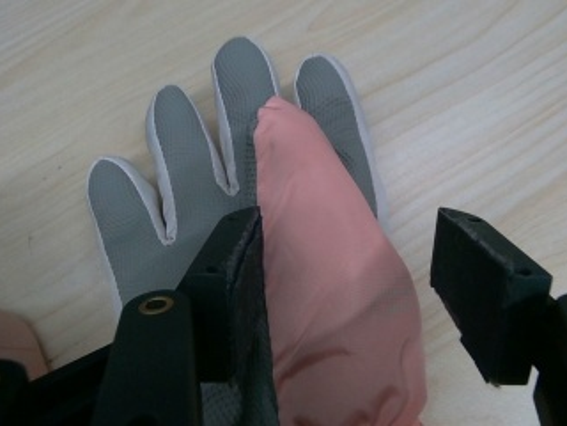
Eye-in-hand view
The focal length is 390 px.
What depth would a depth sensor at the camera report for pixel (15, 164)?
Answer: around 197 mm
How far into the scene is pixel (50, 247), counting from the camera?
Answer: around 178 mm
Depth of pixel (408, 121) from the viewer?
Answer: around 174 mm
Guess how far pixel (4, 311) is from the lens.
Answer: around 164 mm
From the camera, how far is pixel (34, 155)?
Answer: around 197 mm
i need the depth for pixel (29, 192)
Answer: around 190 mm
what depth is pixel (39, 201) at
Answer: around 187 mm
